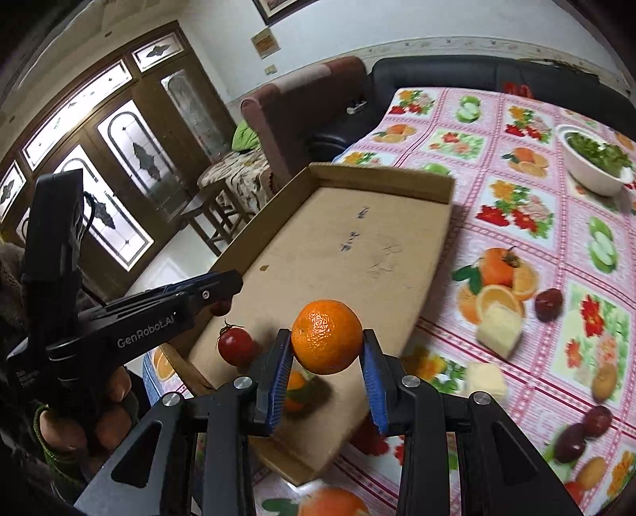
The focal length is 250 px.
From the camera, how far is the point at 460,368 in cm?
15.0

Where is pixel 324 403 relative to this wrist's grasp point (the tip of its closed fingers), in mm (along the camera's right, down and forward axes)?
(-1, 60, 34)

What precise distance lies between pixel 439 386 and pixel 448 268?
4.24 inches

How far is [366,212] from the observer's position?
279 mm

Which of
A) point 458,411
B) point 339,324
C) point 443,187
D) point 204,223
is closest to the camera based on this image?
point 458,411

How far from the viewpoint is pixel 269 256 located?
0.286m

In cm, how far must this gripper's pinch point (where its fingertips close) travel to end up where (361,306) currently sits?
8.2

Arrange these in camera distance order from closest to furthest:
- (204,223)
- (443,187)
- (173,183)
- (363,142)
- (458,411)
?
(458,411) → (443,187) → (363,142) → (204,223) → (173,183)

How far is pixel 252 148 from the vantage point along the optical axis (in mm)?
2101

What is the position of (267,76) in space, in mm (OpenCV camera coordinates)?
(-592, -2041, 1866)

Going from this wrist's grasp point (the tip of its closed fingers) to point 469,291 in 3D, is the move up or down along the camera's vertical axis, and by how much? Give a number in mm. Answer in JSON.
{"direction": "up", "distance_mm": 21}

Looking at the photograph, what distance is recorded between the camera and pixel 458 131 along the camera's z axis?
1.102 feet

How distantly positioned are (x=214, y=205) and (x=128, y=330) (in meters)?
1.950

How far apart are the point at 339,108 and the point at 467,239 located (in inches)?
59.63

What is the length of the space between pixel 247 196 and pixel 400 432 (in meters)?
1.934

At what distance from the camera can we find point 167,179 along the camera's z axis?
232.5 centimetres

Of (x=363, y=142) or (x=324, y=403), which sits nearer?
(x=324, y=403)

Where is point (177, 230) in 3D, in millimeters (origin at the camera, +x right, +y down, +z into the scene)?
(-1857, -549, 2658)

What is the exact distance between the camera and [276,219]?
30.9 cm

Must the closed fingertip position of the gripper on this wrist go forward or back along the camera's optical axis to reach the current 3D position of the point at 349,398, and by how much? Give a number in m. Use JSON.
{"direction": "forward", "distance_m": 0.032}

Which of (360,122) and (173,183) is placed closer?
(360,122)

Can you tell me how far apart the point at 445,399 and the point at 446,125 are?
1.524ft

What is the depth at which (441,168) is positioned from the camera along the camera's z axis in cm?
29.2

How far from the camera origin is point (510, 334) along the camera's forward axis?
0.126m

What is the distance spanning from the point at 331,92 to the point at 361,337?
160.6cm

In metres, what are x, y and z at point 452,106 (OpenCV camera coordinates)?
(0.252, -0.331, 0.351)

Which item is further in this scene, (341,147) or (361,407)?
(341,147)
